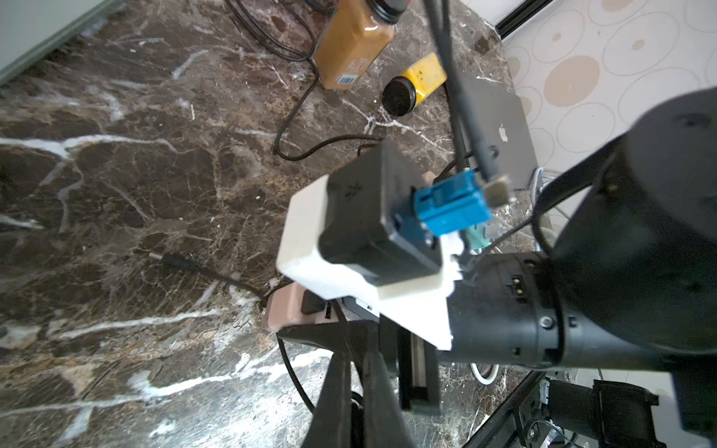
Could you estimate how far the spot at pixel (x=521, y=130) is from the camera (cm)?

It's 57.1 centimetres away.

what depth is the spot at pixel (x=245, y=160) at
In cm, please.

Close to 22.0 centimetres.

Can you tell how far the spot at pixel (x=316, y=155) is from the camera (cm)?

It's about 26.2 centimetres away.

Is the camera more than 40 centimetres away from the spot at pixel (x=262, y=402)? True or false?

false

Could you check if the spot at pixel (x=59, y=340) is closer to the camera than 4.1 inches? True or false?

false

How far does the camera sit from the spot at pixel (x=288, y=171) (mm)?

Somewhere near 241 millimetres.

